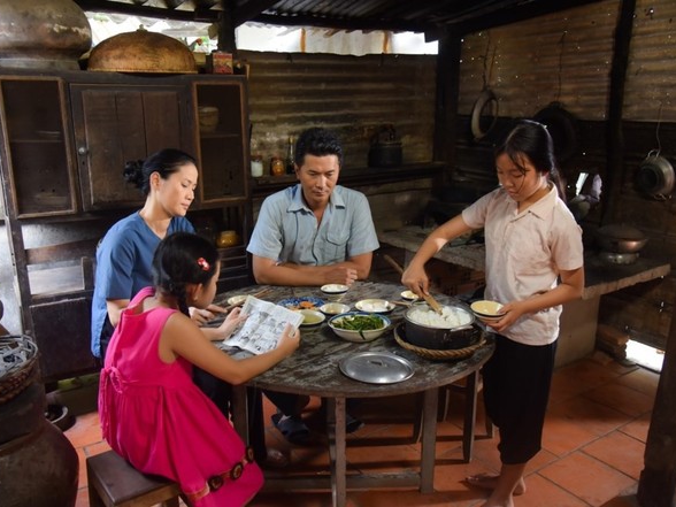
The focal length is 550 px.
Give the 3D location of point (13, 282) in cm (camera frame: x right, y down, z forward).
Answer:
(-296, 26, 492)

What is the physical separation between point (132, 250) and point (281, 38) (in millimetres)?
4333

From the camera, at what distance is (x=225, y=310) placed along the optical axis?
3117 millimetres

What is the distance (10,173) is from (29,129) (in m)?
0.41

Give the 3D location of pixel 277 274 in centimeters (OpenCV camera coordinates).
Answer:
(-39, 13, 356)

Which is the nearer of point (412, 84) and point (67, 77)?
point (67, 77)

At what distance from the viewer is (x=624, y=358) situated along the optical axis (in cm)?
534

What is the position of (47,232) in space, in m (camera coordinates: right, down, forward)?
(-2.55, -0.18, 4.76)

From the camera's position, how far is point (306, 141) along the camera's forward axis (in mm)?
3401

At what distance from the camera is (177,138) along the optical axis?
4.55 meters

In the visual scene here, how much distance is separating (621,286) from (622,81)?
6.37ft

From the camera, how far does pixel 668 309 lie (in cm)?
514

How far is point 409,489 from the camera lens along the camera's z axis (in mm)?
3420

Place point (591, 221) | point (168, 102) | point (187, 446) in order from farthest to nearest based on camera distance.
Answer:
point (591, 221)
point (168, 102)
point (187, 446)

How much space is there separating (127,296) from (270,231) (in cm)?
98

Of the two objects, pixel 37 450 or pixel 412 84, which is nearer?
pixel 37 450

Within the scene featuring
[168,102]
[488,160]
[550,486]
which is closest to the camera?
[550,486]

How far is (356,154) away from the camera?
6.65 metres

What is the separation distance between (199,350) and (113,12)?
12.3 ft

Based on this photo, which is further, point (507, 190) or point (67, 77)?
point (67, 77)

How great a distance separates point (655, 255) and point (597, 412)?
166cm

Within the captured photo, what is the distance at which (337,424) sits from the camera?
2.73 m

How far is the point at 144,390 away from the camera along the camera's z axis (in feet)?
7.69
